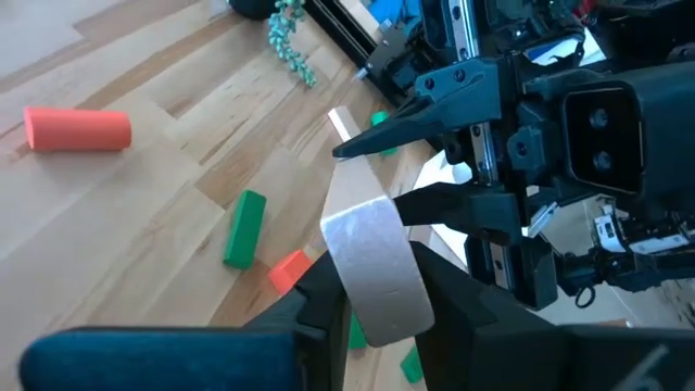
<question>Give me the depth of the surface at (110, 27).
A. 21.3 inches
B. 55.6 inches
C. 34.4 inches
D. 13.2 inches</question>
<answer>D.</answer>
<question>For this image, determine the depth of the surface at (22, 89).
A. 72.1 inches
B. 20.0 inches
C. 37.9 inches
D. 10.5 inches</question>
<answer>D.</answer>
<question>Quick one: depth of the surface at (534, 255)?
A. 7.6 inches
B. 15.0 inches</question>
<answer>A.</answer>
<question>Is the surface at (88, 84) out past 5 inches from the camera?
A. No
B. Yes</question>
<answer>B.</answer>
<question>Estimate how far the surface at (110, 27) lies from the surface at (552, 128) in the physical scene.
A. 15.4 inches
B. 33.0 inches</question>
<answer>A.</answer>
